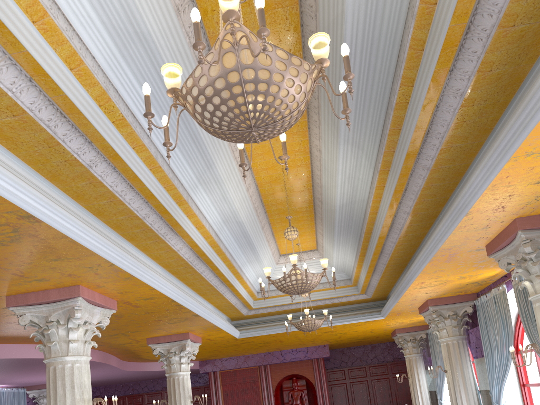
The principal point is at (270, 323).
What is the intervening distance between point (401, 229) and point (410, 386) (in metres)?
9.00

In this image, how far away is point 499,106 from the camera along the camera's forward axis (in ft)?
13.2

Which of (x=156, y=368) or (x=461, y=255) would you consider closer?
(x=461, y=255)

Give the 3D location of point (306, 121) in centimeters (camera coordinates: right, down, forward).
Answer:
(46, -261, 580)

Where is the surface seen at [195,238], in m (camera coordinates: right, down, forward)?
(-1.10, -1.26, 6.66)

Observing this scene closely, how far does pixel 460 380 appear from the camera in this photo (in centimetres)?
990

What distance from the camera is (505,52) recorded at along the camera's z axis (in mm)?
3335

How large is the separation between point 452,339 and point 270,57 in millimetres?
9078

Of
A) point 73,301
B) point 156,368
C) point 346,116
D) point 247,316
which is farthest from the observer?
point 156,368

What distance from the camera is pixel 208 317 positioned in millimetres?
9273

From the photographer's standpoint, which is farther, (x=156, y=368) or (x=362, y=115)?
(x=156, y=368)

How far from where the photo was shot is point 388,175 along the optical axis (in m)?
5.69

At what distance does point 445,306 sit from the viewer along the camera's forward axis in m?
10.0

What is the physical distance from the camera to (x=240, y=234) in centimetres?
810

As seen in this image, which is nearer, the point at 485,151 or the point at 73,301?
the point at 485,151

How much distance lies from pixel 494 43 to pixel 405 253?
5089 millimetres

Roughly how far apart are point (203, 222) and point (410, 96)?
3.39m

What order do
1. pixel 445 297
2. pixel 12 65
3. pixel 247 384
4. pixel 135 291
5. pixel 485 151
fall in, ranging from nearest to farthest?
pixel 12 65 → pixel 485 151 → pixel 135 291 → pixel 445 297 → pixel 247 384

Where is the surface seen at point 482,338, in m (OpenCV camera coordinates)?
(4.51, 0.30, 9.57)

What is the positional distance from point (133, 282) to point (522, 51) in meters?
4.83

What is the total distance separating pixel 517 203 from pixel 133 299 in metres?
5.30

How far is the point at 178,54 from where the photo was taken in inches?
159

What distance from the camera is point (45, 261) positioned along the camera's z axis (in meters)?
4.89
